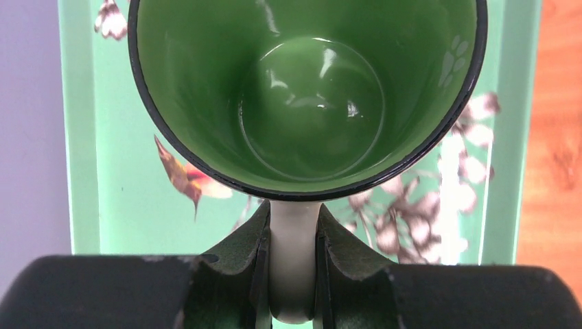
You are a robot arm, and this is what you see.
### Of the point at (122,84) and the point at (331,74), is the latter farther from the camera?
no

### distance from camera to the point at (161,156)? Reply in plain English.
It's about 22.3 cm away.

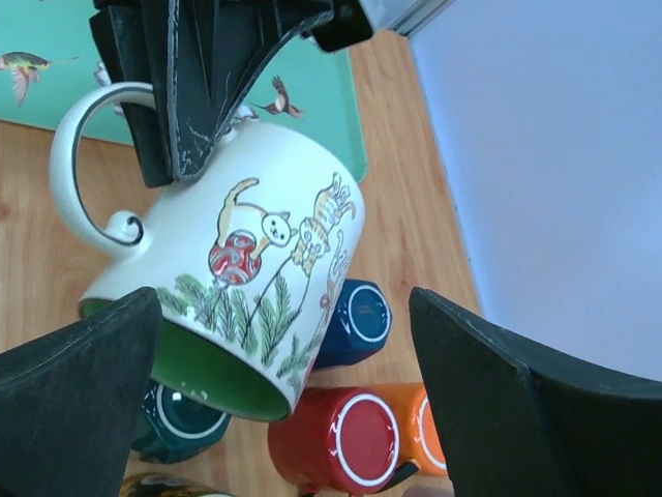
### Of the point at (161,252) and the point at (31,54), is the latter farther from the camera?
yes

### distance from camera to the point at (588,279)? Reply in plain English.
It's about 59.4 cm away.

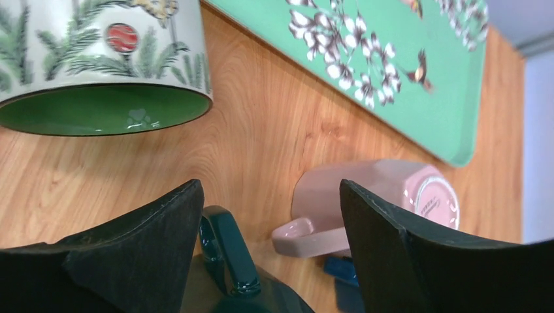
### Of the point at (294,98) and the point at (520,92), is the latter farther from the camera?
yes

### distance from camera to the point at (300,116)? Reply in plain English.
It's about 27.4 cm away.

